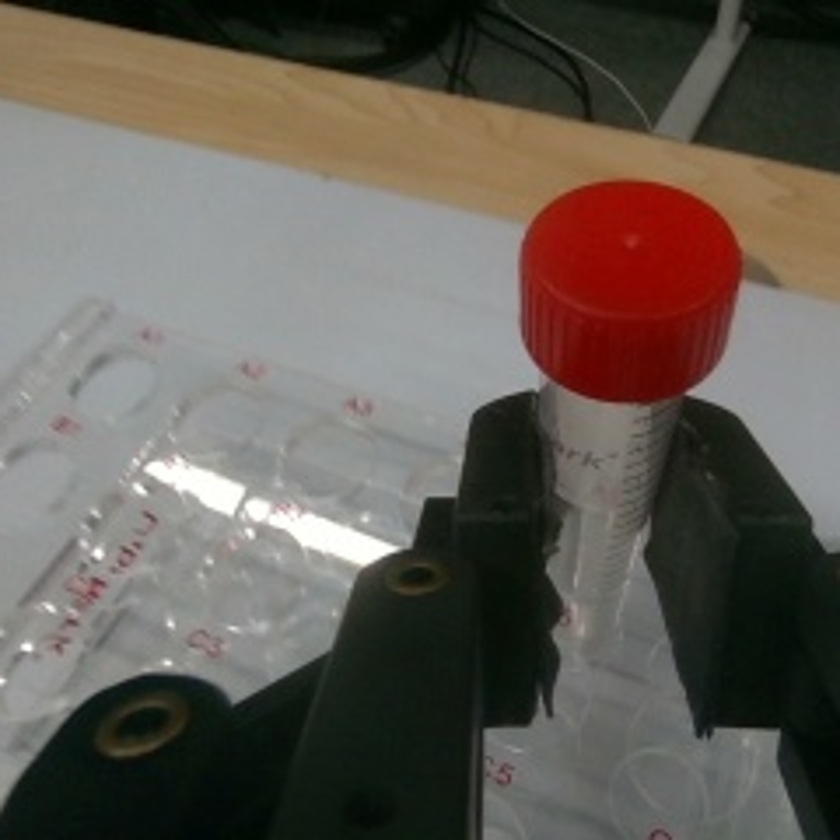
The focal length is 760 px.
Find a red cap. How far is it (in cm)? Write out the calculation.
Position in the image: (631, 253)
Opposite edges: (631, 183), (631, 400)
Size in pixels = 400 - 183 = 217 px
Physical size ≈ 1.9 cm
Depth = focal length · physical size / size in pixels = 760 · 1.9 / 217 = 6.7 cm
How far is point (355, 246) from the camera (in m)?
0.271
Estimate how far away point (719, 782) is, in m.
0.161
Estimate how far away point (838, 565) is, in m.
0.071
